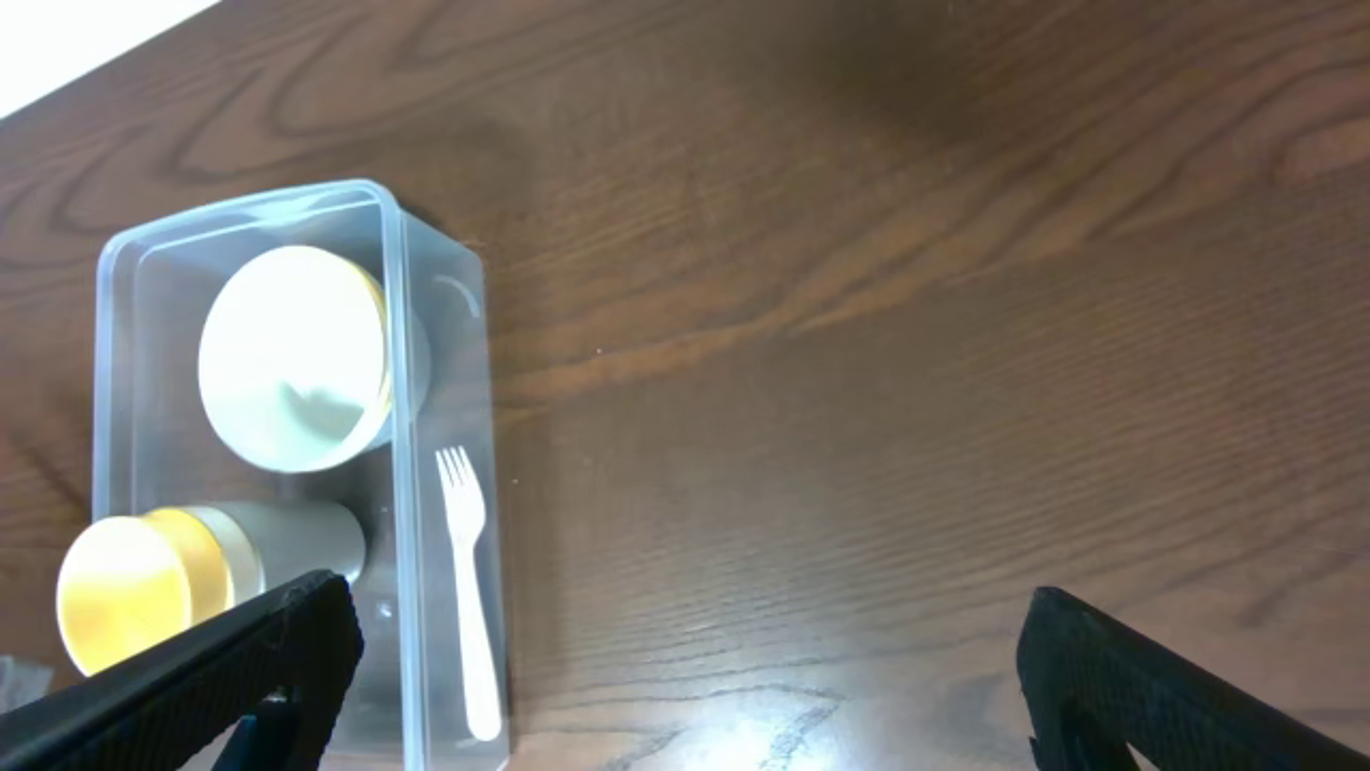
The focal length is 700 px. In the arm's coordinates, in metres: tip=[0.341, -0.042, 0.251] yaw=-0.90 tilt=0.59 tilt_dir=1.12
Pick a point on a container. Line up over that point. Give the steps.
Container: at (168, 260)
Going straight down, the gripper lands at: (828, 503)
Gap right in the image ≈ -0.326 m
Gap up in the image ≈ 0.123 m
Image right, in the arm's axes = (cos(yaw), sin(yaw)) = (cos(-0.90), sin(-0.90)) = (0.622, -0.783)
Image up, in the arm's axes = (-sin(yaw), cos(yaw)) = (0.783, 0.622)
Move = gap right * image right + gap up * image up = -0.326 * (0.622, -0.783) + 0.123 * (0.783, 0.622) = (-0.106, 0.332) m
New position = tip + move = (0.341, -0.042) + (-0.106, 0.332) = (0.235, 0.290) m
Distance to move = sqrt((-0.106)^2 + 0.332^2) = 0.349 m
Lined up already (within 0.02 m)? 0.349 >= 0.02, so no
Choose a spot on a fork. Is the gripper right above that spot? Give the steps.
Fork: at (463, 500)
Going straight down, the gripper lands at: (828, 503)
Gap right in the image ≈ -0.183 m
Gap up in the image ≈ 0.000 m
Image right, in the arm's axes = (cos(yaw), sin(yaw)) = (cos(-0.90), sin(-0.90)) = (0.622, -0.783)
Image up, in the arm's axes = (-sin(yaw), cos(yaw)) = (0.783, 0.622)
Move = gap right * image right + gap up * image up = -0.183 * (0.622, -0.783) + 0.000 * (0.783, 0.622) = (-0.114, 0.143) m
New position = tip + move = (0.341, -0.042) + (-0.114, 0.143) = (0.227, 0.101) m
Distance to move = sqrt((-0.114)^2 + 0.143^2) = 0.183 m
Lined up (within 0.02 m)? 0.183 >= 0.02, so no
